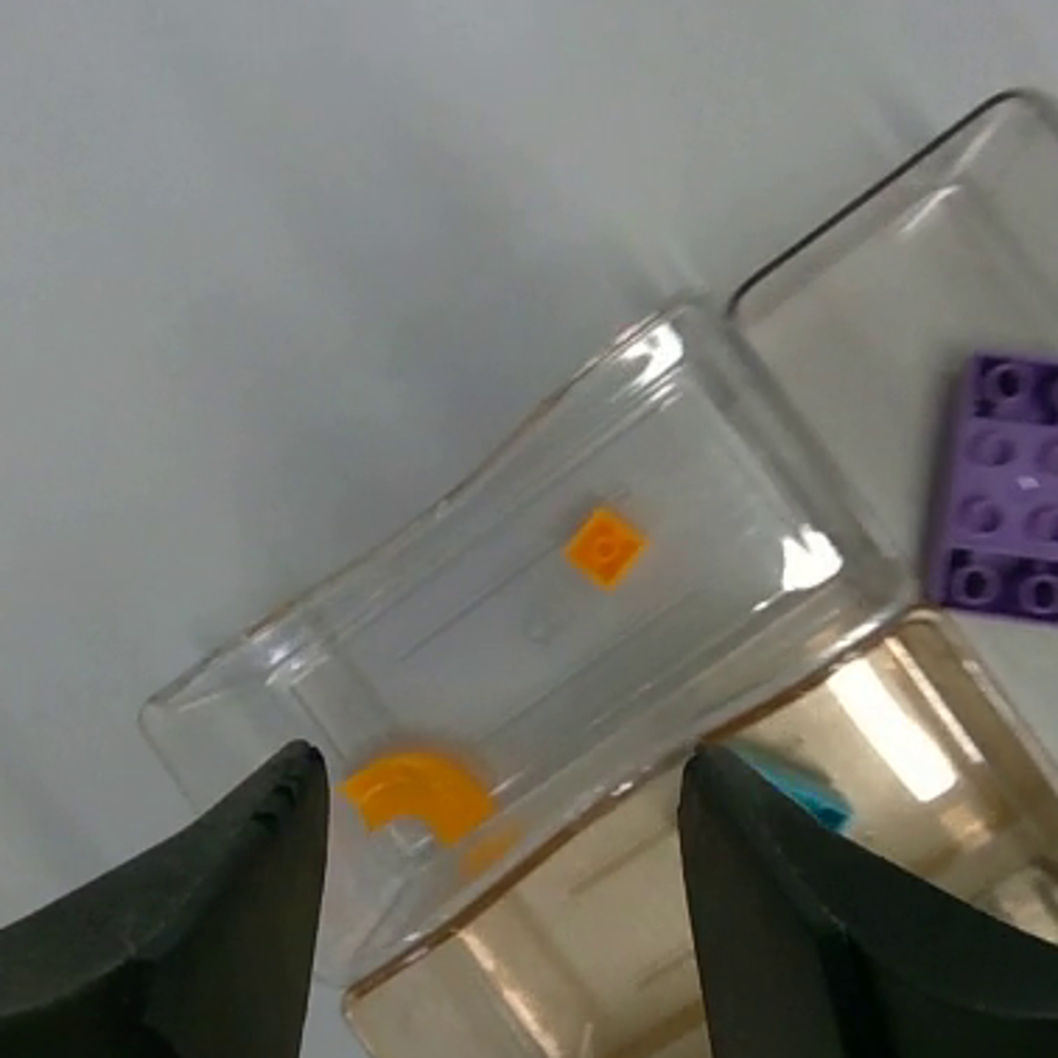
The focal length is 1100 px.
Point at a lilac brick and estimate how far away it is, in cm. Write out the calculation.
Position in the image: (1023, 449)
Edge pixels: (995, 615), (1038, 358)
Size in pixels = √((1038 - 995)² + (615 - 358)²) = 261 px
Physical size ≈ 6.1 cm
Depth = focal length × physical size / size in pixels = 1100 × 6.1 / 261 = 25.7 cm
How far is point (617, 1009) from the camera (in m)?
0.31
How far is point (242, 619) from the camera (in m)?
0.31
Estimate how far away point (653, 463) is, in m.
0.29
